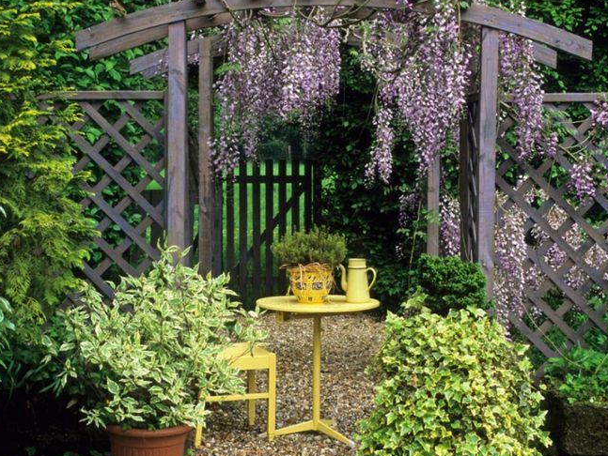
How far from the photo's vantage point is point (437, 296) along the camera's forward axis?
4288 millimetres

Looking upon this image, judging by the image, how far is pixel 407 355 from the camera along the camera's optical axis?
406cm

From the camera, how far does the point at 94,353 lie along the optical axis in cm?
388

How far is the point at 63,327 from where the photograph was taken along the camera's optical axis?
14.3ft

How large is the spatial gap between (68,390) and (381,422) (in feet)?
5.13

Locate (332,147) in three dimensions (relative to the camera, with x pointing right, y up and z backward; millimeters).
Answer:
(268, 763, -8426)

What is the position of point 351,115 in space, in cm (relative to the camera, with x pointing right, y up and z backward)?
(45, 105, -828)

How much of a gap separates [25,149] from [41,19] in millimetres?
1111

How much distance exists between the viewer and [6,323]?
12.3ft

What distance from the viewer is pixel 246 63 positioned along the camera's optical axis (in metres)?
5.23

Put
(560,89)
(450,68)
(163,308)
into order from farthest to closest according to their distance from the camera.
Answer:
1. (560,89)
2. (450,68)
3. (163,308)

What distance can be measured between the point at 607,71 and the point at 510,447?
4.68 metres

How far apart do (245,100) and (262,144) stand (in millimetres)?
5046

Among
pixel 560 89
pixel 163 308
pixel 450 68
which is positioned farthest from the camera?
pixel 560 89

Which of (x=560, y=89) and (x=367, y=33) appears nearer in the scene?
(x=367, y=33)

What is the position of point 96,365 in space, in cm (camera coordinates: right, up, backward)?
(-96, -63, -408)

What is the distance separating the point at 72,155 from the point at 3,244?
93cm

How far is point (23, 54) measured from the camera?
14.0 ft

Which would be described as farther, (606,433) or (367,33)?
(367,33)

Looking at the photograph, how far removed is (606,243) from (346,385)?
2.07 metres

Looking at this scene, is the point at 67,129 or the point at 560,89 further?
the point at 560,89

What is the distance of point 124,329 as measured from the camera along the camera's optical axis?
4.03 m

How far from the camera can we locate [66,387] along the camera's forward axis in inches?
172
